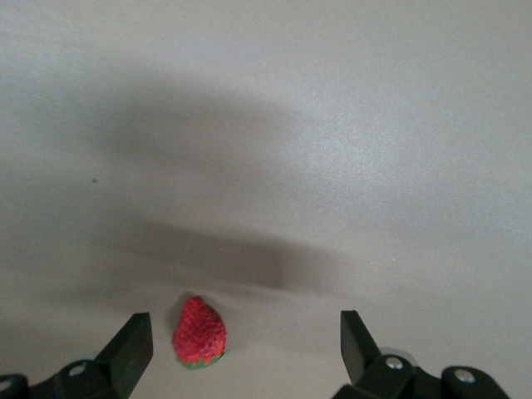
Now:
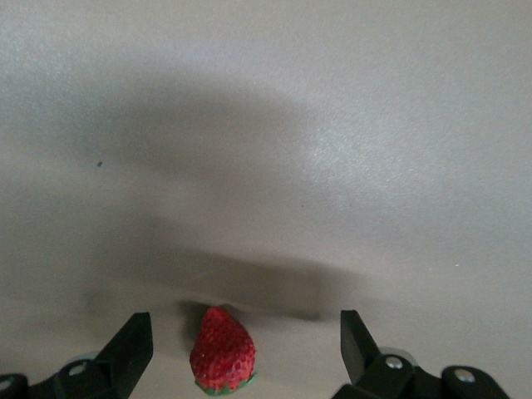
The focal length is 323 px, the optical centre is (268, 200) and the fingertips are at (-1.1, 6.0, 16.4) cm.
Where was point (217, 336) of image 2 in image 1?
[194, 321]
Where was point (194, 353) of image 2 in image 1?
[175, 334]
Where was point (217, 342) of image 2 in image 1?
[193, 325]
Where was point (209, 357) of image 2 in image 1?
[187, 337]
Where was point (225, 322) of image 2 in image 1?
[201, 309]
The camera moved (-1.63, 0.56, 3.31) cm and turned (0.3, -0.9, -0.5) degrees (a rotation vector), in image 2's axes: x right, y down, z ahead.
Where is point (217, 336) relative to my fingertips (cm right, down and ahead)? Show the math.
In image 1: (194, 321)
Lens distortion: small
With the camera's turn undone = (194, 321) rotated by (-0.3, 0.9, 0.5) degrees = (198, 322)
Shift in x = 198 - 217 = -19 px
Pixels from centre = 198 - 268 = -70 px
Depth = (focal length × move right - pixels from centre × move ahead) / shift = (323 × (-1.63) - (-70) × 3.31) / (-19) = (-526.49 - (-231.7)) / (-19) = -294.79 / (-19) = 15.5 cm
Right of the camera = (x - centre x) × depth / focal length = (217 - 268) × 15.5 / 323 = -2.4 cm
Down from the camera = (y - centre y) × depth / focal length = (336 - 200) × 15.5 / 323 = 6.5 cm
Offset = (right, down, depth) - fingertips = (-2.4, 6.5, 15.5) - (-1.1, 6.0, 16.4) = (-1.3, 0.5, -0.9) cm
Would the fingertips close on that exact spot? yes
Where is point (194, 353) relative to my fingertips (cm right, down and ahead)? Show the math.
In image 1: (175, 334)
Lens distortion: small
With the camera's turn undone = (175, 334) rotated by (-0.3, 0.9, 0.5) degrees = (179, 335)
Shift in y = 335 - 353 = -18 px
Pixels from centre = 335 - 200 = 135 px
Depth = (focal length × move down - pixels from centre × move ahead) / shift = (323 × 0.56 - 135 × 3.31) / (-18) = (180.88 - 446.85) / (-18) = -265.97 / (-18) = 14.8 cm
Right of the camera = (x - centre x) × depth / focal length = (194 - 268) × 14.8 / 323 = -3.4 cm
Down from the camera = (y - centre y) × depth / focal length = (353 - 200) × 14.8 / 323 = 7.0 cm
Offset = (right, down, depth) - fingertips = (-3.4, 7.0, 14.8) - (-1.1, 6.0, 16.4) = (-2.3, 1.0, -1.6) cm
Would the fingertips close on that exact spot? maybe
